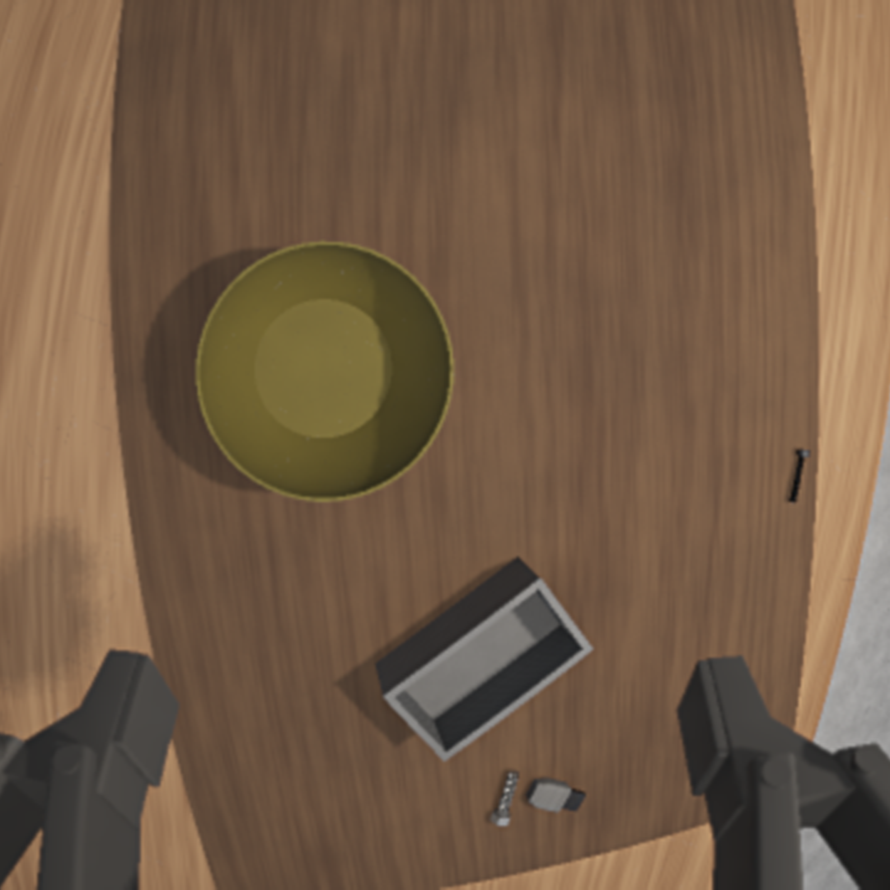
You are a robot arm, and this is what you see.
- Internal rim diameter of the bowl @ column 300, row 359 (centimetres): 9 centimeters
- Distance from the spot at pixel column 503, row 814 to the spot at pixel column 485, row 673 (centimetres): 9 centimeters
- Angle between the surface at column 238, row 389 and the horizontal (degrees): 58°
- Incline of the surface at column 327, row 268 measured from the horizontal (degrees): 64°
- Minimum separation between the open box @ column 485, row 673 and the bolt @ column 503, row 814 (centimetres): 5 centimeters
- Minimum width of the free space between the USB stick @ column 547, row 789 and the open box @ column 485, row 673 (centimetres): 6 centimeters
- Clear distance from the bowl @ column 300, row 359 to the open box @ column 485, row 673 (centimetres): 7 centimeters
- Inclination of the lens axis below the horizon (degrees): 77°
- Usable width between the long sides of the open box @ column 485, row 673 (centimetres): 4 centimeters
